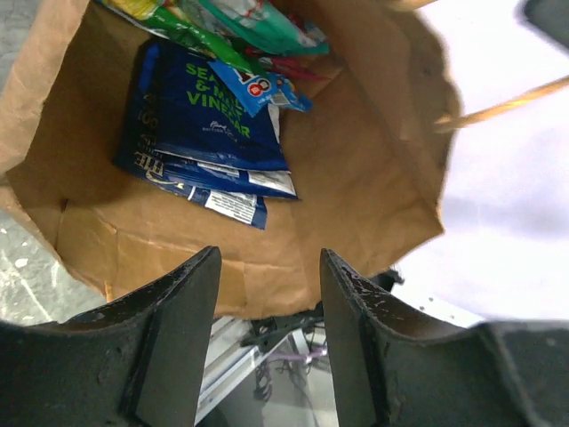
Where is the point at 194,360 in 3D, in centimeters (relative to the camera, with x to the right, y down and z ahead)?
(-2.8, 4.5, 10.8)

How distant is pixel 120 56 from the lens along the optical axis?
33.6 centimetres

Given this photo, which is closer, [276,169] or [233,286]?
[233,286]

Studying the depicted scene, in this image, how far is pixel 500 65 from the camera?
486 millimetres

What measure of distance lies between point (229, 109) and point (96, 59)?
124 mm

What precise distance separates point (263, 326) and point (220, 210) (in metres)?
0.20

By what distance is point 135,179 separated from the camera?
29.8 centimetres

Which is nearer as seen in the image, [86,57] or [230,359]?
[86,57]

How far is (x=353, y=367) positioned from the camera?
8.9cm

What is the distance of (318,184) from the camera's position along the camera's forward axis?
35.8cm

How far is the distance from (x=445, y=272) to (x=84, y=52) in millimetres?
666

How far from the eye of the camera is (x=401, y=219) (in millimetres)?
278

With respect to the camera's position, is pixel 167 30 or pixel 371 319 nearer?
pixel 371 319

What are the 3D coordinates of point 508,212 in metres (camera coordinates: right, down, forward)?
(0.361, -0.006, 0.555)

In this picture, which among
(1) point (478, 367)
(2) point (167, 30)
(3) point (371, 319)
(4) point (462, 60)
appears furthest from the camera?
(4) point (462, 60)

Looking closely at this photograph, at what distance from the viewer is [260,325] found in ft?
1.46

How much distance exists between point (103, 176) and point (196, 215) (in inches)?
3.23

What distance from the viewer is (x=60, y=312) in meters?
0.30

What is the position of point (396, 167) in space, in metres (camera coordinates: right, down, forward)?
(0.096, -0.041, 0.293)

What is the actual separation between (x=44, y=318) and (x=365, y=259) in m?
0.28

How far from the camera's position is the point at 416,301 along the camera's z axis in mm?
422

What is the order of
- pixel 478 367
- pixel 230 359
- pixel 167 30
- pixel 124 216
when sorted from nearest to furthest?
pixel 478 367 < pixel 124 216 < pixel 167 30 < pixel 230 359

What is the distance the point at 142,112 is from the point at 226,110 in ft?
0.25
